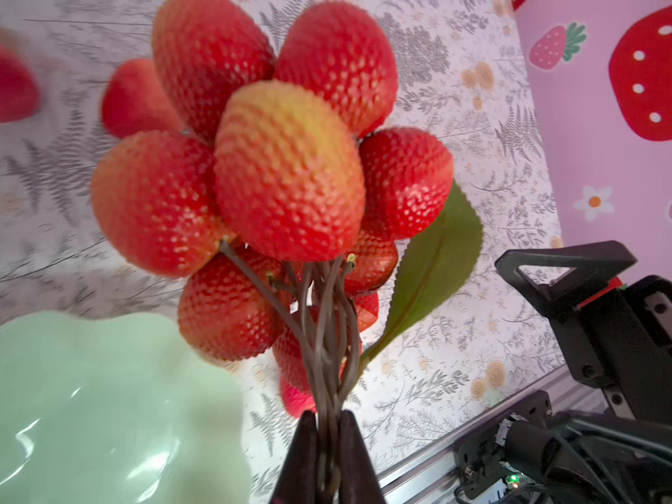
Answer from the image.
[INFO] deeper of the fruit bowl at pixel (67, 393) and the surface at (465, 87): the surface at (465, 87)
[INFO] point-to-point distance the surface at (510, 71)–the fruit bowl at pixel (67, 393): 74 cm
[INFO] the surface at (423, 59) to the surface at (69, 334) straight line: 53 cm
